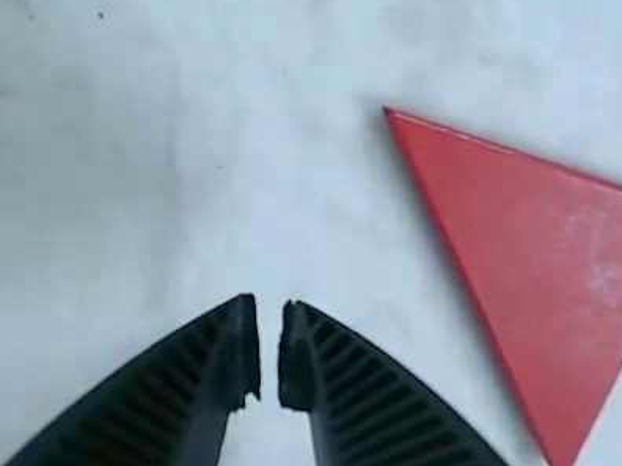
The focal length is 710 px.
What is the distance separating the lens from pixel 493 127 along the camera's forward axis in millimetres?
149

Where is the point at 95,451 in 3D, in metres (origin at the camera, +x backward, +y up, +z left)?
(-0.092, -0.028, 0.028)

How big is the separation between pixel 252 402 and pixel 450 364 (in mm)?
47

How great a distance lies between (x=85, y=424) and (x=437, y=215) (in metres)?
0.08

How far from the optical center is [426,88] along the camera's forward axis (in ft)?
0.48

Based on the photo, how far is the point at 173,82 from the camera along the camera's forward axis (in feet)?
0.47

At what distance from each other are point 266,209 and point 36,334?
60 mm

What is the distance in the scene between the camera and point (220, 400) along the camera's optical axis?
11.5 centimetres

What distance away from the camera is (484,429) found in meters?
0.17

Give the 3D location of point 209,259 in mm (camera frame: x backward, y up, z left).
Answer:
(-156, -6, 22)

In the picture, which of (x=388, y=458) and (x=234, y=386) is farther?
(x=234, y=386)

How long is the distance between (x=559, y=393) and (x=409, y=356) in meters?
0.03

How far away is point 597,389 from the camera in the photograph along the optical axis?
15.8cm

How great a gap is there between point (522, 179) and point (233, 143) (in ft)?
0.20

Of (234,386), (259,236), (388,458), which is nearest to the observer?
(388,458)

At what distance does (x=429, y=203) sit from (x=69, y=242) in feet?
0.26

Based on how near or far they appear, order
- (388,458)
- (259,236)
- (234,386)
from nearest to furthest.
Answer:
(388,458), (234,386), (259,236)

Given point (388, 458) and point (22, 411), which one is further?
point (22, 411)

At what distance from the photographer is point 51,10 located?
0.461 ft

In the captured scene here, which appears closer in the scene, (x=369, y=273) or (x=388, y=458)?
(x=388, y=458)

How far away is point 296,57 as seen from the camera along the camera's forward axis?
14.4 cm

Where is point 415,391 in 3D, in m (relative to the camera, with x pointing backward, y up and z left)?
(-0.104, -0.023, -0.015)

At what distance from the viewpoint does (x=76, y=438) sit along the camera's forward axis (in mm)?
93
